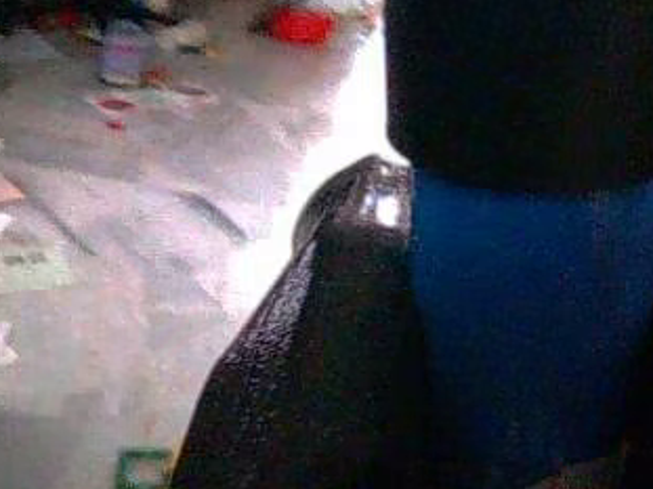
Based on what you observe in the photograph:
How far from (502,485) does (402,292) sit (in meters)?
0.02

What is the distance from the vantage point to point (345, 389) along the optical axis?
0.209 ft

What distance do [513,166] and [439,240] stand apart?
10mm

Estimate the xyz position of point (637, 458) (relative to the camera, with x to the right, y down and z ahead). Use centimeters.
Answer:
(2.7, 1.9, 7.4)

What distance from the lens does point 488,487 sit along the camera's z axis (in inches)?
2.90

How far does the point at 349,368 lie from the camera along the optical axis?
0.214 feet

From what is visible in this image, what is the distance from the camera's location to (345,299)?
7.0 cm

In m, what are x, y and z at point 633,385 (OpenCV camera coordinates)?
(0.026, 0.012, 0.071)

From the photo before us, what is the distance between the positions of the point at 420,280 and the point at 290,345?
1.1 cm

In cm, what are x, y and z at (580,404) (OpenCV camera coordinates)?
(2.0, 1.3, 6.8)

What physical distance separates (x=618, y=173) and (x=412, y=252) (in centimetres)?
2.0

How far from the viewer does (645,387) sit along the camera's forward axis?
71mm

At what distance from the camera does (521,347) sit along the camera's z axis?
6.5cm

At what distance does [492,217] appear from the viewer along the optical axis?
6.0 cm

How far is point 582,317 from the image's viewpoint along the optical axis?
6.4 centimetres

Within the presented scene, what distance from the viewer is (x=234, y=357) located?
7.3 centimetres

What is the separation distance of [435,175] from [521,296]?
1.1 centimetres
